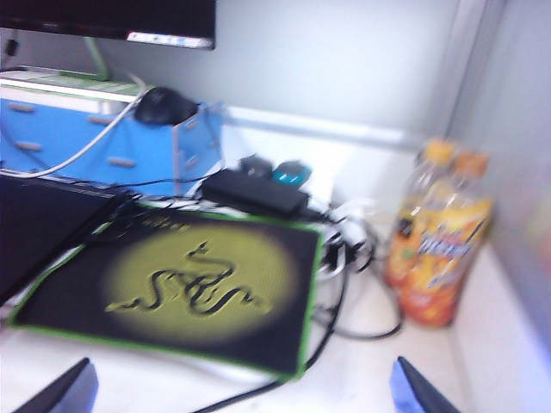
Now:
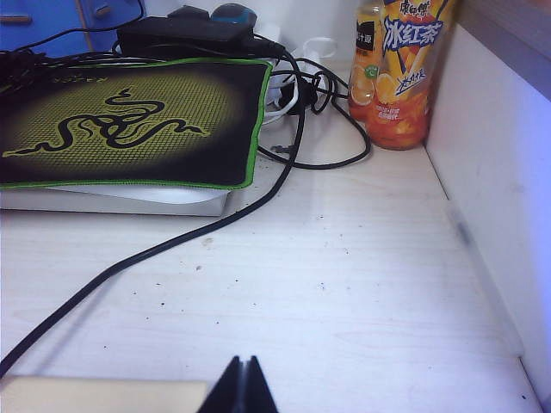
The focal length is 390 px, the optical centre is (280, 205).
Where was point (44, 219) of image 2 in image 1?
[122, 357]
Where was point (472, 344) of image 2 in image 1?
out of view
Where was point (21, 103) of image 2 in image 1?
[121, 247]
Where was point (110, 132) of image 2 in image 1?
[191, 295]
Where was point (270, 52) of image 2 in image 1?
[323, 219]
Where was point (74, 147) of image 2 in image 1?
[163, 308]
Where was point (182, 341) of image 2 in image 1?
out of view
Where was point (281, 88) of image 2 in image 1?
[328, 247]
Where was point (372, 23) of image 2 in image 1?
[411, 222]
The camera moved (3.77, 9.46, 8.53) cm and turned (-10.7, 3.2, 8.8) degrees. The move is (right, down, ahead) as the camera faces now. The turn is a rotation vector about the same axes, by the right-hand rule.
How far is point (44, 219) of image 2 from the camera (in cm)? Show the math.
Match in image 1: (122, 357)
Lens distortion: small
Without the rotation = (122, 357) rotated by (10.7, -3.2, -8.8) degrees = (125, 303)
Shift in y = 303 − 219 = 84 px
Pixels from centre = 303 − 205 = 98 px
Depth = (focal length × move down − pixels from centre × move ahead) / shift = (390 × 9.46 − 98 × 8.53) / 84 = (3689.4 − 835.94) / 84 = 2853.46 / 84 = 34.0 cm
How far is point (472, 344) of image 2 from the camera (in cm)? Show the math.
Match in image 1: out of view, so can't triangulate
Depth ≈ 24.4 cm
